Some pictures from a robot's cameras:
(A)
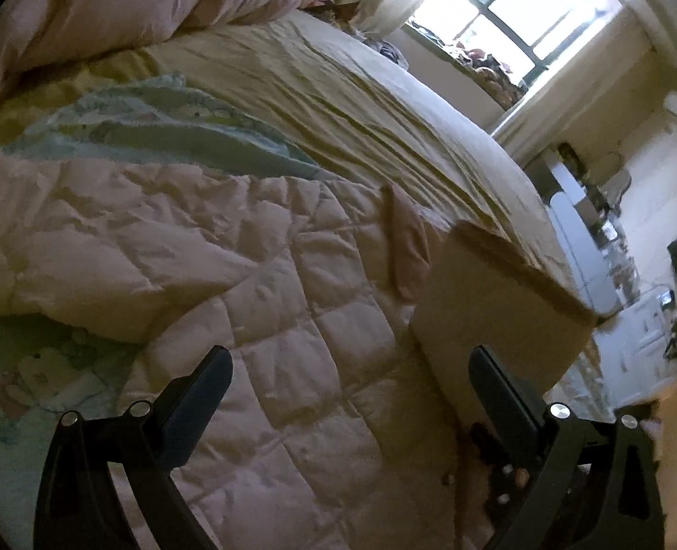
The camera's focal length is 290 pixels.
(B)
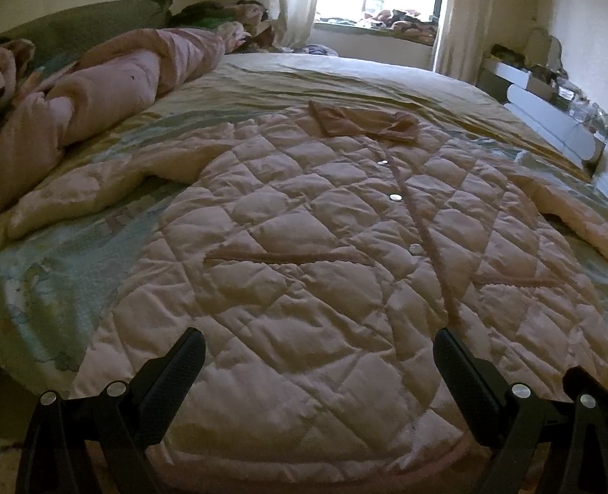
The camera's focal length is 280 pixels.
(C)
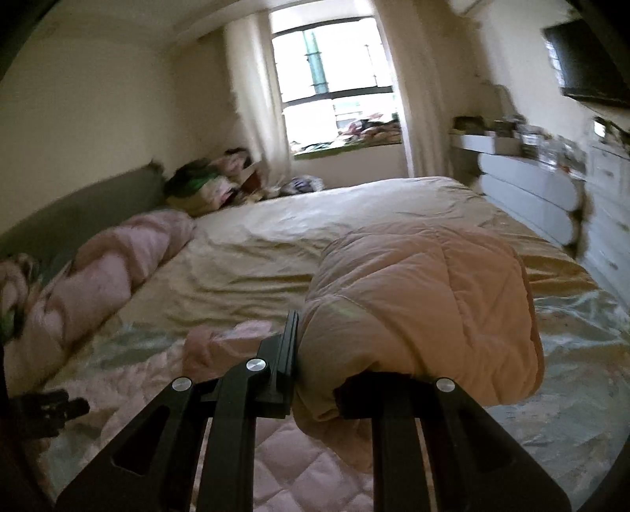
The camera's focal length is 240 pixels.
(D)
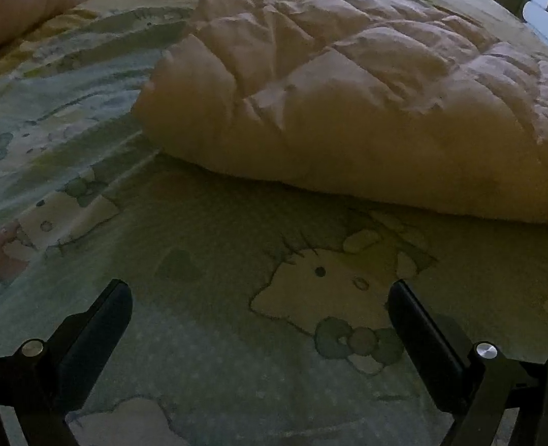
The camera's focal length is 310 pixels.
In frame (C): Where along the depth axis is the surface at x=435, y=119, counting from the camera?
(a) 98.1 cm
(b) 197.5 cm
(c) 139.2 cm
b
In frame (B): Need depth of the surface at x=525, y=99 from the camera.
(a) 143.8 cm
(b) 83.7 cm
a
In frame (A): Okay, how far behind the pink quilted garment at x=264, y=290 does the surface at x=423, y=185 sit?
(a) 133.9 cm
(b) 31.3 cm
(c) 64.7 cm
b
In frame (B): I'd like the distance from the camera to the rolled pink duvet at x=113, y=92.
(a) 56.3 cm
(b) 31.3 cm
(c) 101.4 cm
a
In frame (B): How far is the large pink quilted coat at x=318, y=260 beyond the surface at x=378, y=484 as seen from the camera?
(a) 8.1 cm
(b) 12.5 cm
b
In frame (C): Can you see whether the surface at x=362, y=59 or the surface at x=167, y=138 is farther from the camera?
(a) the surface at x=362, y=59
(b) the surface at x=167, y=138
a
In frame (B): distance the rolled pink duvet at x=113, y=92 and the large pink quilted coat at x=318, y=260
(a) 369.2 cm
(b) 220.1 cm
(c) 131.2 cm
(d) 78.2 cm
d
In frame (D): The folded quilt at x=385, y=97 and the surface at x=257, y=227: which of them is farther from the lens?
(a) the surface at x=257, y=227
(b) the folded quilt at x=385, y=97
a
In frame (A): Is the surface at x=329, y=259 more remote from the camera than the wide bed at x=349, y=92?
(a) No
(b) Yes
a
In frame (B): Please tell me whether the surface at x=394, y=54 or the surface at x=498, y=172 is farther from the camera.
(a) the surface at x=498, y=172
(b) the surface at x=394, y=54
b
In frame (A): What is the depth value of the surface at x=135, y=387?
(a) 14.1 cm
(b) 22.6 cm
a
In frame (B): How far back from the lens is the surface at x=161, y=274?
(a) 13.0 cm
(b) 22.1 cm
b
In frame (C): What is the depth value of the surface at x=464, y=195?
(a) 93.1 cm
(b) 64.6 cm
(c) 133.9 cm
a
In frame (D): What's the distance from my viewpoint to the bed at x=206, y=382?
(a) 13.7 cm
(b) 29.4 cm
a
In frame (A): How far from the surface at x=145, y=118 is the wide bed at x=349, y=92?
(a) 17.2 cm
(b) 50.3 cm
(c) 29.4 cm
b
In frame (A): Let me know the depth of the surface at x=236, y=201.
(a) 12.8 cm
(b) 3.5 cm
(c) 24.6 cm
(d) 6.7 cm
c
